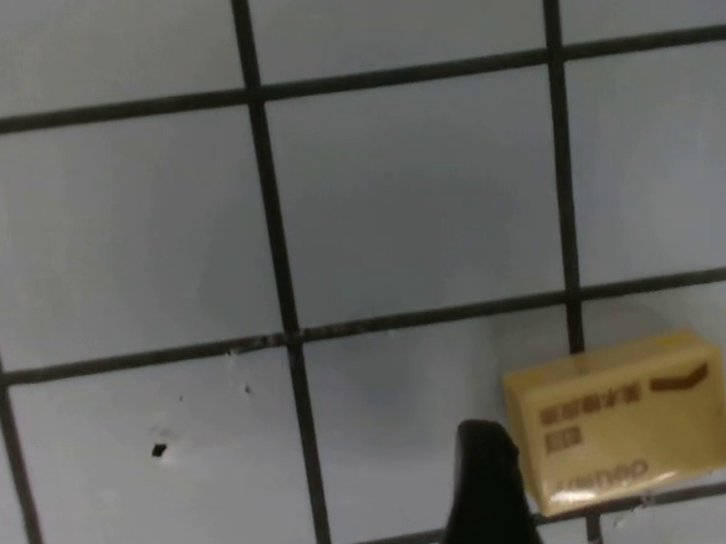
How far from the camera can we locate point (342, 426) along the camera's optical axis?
0.147 m

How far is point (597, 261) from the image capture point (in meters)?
0.147

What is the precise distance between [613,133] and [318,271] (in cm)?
6.1

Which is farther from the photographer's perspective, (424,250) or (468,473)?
(424,250)

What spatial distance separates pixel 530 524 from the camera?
81 mm

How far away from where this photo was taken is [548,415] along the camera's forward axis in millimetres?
136

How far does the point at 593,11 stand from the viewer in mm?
139

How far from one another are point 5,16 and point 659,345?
131mm

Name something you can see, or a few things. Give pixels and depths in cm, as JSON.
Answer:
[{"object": "eraser", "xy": [614, 419], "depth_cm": 13.6}]

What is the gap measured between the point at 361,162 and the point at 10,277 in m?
0.067

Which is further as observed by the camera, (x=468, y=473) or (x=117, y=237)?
(x=117, y=237)

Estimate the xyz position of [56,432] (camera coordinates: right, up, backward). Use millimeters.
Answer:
(-58, -31, -142)

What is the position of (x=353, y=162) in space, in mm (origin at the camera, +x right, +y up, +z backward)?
(-2, 20, -140)

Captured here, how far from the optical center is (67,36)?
13.1cm

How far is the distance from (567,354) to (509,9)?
66 millimetres

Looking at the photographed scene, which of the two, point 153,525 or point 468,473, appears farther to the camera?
point 153,525

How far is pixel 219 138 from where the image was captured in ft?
0.448

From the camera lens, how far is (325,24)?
13.5cm
